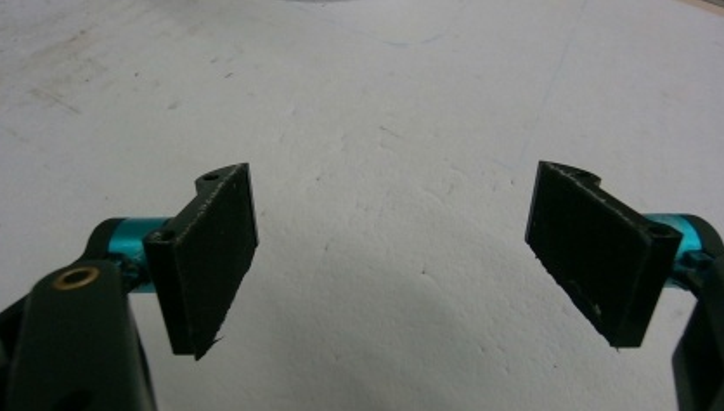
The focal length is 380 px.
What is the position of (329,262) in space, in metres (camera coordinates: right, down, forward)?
(-0.012, 0.021, 0.138)

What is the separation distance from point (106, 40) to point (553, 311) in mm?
249

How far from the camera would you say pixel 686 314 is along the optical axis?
14.0 cm

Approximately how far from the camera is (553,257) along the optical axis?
91 millimetres

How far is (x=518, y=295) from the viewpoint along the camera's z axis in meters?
0.138

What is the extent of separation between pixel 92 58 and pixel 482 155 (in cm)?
20.1

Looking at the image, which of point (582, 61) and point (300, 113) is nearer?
point (300, 113)

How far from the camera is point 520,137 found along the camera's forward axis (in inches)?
7.36

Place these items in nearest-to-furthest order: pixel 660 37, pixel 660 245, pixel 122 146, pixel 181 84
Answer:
pixel 660 245 → pixel 122 146 → pixel 181 84 → pixel 660 37

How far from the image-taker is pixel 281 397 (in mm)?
111

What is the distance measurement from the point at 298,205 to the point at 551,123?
0.138 meters

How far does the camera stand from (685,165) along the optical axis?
0.188 metres

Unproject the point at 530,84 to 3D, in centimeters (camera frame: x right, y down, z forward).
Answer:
(9.6, -6.9, 21.3)

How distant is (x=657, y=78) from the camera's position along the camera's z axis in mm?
230

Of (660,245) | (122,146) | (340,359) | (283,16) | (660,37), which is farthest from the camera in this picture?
(660,37)

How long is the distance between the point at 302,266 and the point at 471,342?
6.4 centimetres

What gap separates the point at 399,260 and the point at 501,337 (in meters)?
0.044

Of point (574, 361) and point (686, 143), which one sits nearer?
point (574, 361)

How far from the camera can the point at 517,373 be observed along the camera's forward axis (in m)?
0.122

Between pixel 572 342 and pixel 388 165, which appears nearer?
pixel 572 342

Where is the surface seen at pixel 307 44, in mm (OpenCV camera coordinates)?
(-31, -91, 213)

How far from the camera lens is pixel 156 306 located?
0.392ft

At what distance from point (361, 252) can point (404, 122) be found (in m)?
0.076
